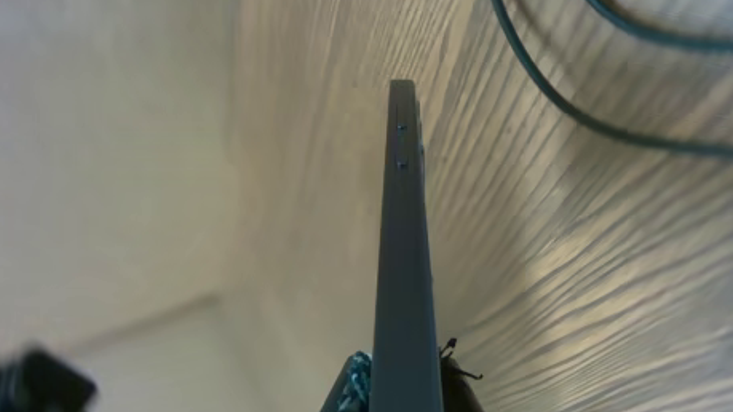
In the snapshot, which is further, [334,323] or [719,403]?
[334,323]

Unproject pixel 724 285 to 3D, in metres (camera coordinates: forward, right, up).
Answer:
(0.186, 0.137, -0.031)

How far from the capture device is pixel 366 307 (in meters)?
0.469

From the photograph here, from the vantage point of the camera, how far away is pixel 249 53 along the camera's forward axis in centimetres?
51.9

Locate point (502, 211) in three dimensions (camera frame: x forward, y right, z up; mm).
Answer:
(279, 75, -3)

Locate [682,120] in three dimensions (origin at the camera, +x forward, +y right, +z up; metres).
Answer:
(0.180, 0.117, 0.032)

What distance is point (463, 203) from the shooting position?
1.003ft

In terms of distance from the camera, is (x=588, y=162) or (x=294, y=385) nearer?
(x=588, y=162)

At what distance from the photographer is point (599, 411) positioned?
0.262m

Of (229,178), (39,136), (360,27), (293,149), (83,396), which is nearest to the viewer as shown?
(83,396)

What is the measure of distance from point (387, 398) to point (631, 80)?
0.581 ft

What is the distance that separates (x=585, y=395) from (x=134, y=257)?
0.703 metres

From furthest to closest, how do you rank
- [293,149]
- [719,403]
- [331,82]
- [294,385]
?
1. [294,385]
2. [293,149]
3. [331,82]
4. [719,403]

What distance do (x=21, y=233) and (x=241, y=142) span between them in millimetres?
275

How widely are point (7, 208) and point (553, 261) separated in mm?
590

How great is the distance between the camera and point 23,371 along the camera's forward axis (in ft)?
0.835

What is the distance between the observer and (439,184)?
0.320 meters

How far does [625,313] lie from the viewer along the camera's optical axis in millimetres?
230

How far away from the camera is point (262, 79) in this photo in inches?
20.15

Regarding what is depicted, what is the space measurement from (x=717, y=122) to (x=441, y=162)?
0.162 metres

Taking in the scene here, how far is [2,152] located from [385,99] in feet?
1.350

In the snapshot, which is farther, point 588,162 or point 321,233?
point 321,233

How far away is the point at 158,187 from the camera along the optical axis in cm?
69.3
